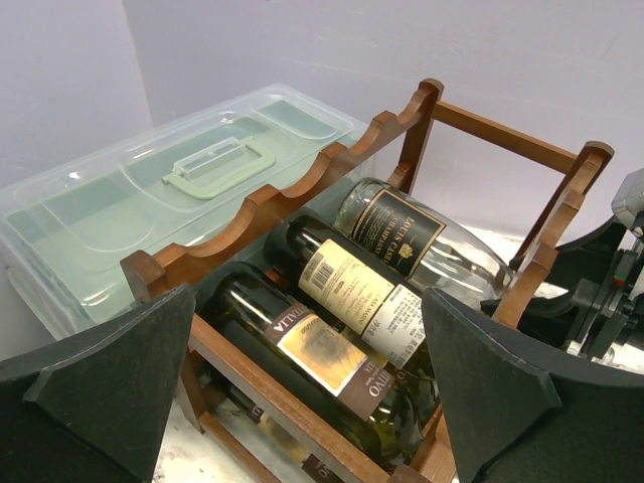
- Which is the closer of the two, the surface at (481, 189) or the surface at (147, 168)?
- the surface at (147, 168)
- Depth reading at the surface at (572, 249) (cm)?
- approximately 32.9 cm
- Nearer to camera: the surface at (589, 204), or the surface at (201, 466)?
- the surface at (201, 466)
